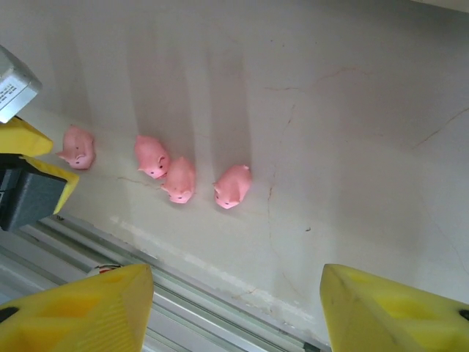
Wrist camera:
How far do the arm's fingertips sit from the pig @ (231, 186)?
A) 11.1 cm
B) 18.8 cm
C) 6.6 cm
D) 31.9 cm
B
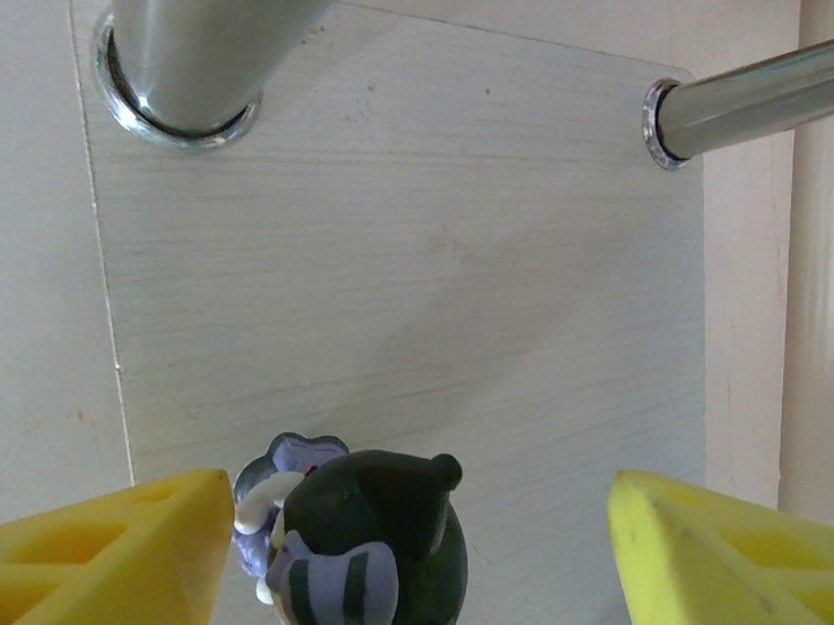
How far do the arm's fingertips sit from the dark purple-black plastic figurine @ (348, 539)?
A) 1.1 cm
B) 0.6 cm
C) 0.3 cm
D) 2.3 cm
D
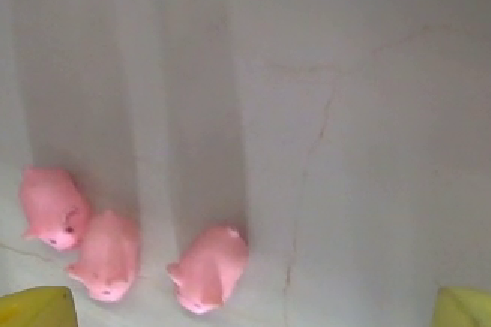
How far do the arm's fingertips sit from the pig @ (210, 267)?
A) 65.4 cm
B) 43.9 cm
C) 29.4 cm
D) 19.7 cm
D
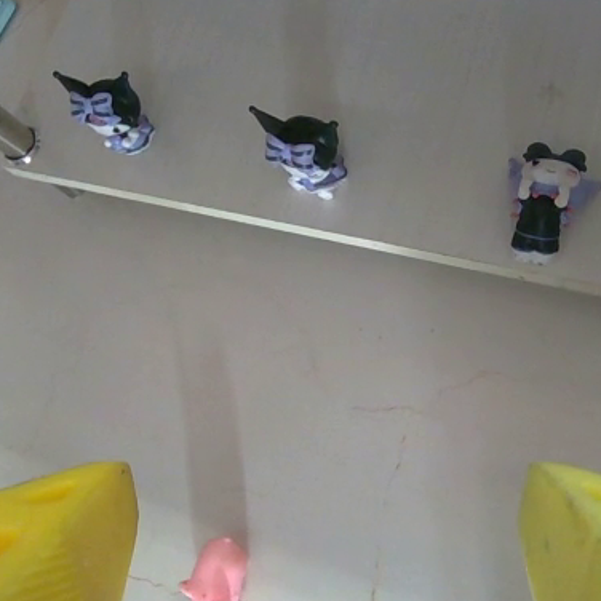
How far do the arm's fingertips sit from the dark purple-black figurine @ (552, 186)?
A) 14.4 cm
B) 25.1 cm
B
